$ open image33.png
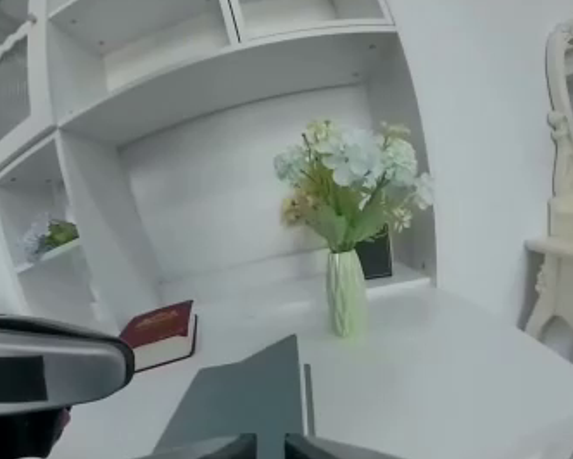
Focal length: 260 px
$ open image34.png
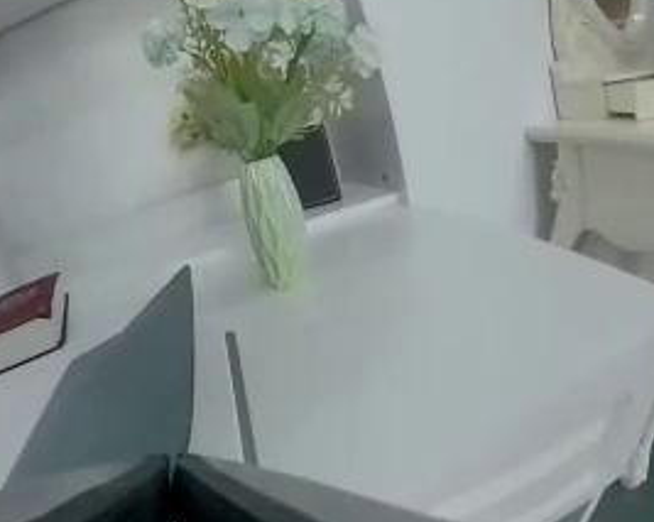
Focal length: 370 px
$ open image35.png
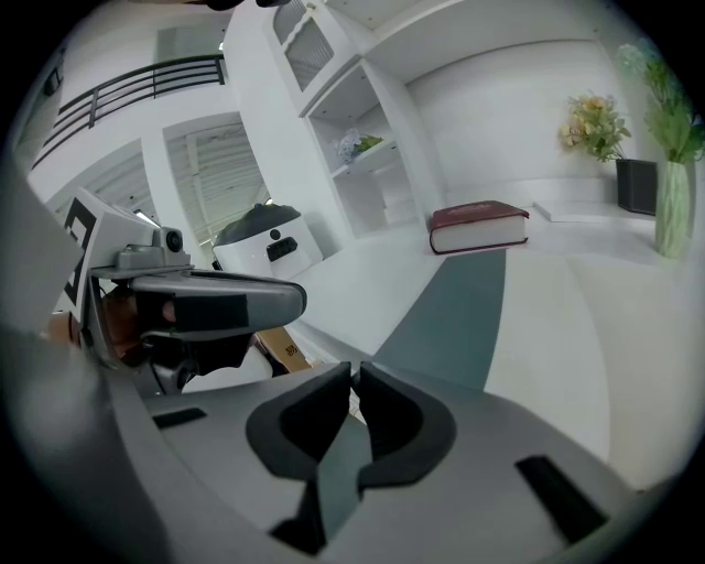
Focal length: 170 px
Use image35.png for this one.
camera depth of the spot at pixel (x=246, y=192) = 139.2 in
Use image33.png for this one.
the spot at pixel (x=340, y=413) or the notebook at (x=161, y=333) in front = the spot at pixel (x=340, y=413)
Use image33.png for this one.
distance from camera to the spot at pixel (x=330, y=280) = 13.9 in
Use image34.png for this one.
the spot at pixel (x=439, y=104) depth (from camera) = 21.6 in
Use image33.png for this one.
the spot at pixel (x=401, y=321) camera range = 14.8 in
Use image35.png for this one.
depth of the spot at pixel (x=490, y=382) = 3.5 in
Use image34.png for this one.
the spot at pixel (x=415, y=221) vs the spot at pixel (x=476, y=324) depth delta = 8.4 in
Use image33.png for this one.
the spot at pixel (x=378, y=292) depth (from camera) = 20.1 in
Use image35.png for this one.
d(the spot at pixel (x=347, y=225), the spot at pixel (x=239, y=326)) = 21.6 in
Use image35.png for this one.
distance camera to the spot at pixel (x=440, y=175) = 18.8 in
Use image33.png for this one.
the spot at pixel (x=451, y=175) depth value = 28.8 in
